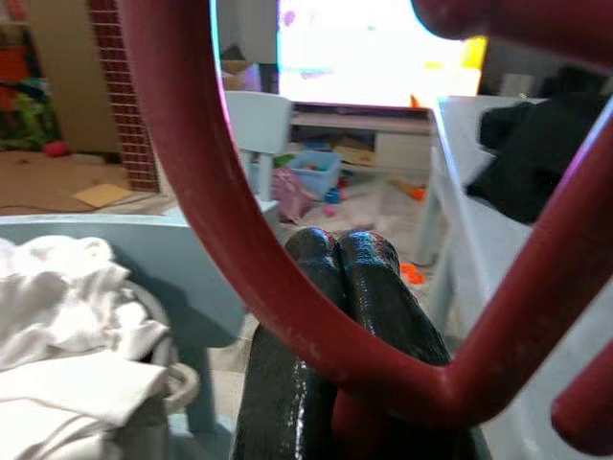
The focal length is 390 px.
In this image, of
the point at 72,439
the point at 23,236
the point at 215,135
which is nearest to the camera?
the point at 215,135

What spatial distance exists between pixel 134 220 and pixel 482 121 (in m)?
0.438

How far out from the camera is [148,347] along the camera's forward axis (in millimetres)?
367

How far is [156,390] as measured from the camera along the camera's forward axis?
1.065ft

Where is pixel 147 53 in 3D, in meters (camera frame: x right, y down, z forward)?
(-0.020, -0.023, 0.049)

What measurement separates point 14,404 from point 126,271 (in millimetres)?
170

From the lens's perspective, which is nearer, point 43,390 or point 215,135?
point 215,135

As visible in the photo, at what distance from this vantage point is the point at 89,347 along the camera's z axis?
34.4 centimetres

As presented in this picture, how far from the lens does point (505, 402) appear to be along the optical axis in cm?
6.2

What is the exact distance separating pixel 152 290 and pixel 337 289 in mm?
483

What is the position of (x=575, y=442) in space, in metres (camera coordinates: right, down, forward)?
(0.049, 0.039, 0.070)

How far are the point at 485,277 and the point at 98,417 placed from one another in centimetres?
29.3

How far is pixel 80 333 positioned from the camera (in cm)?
35.1

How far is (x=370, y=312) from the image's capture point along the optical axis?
0.066 metres

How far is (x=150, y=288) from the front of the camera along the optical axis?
50.2 centimetres

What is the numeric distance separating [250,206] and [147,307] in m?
0.413

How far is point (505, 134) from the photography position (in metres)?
0.422

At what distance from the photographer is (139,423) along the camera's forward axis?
31.2 centimetres

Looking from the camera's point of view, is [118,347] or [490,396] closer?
[490,396]

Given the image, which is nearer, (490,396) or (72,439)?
(490,396)

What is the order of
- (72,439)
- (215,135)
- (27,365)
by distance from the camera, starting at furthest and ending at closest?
(27,365) > (72,439) > (215,135)

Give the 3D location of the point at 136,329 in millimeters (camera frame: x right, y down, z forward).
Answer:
(-168, 97, 379)

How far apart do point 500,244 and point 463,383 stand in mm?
239
